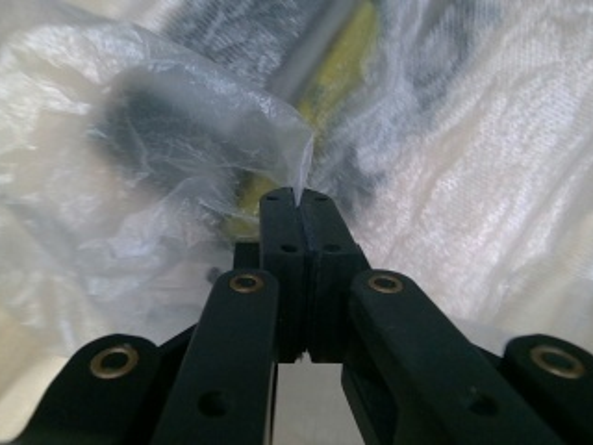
Estimate the camera's range to the bag seen at (104, 139). Give it in m. No need to be exact. Answer in JSON.
Answer:
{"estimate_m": 0.18}
Tell me the distance from the viewpoint to the surface at (592, 173). Give it in m. No need to be exact. Answer in JSON.
Answer:
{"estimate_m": 0.17}
Give an estimate of the distance between the bag seen at (104, 139) and the surface at (551, 217). Give it in m. No need to be exact. Answer in JSON.
Answer:
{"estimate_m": 0.19}
Would you say the surface at (551, 217) sits under 0.3 m away from the camera? Answer in JSON.
Answer:
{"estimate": true}
How long would a straight line from the surface at (540, 182) to the surface at (419, 89) be (m)? No need to be exact. Answer in JSON.
Answer:
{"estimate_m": 0.06}
Is distance camera to the surface at (540, 182) smaller than 0.4 m? Answer in JSON.
Answer:
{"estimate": true}
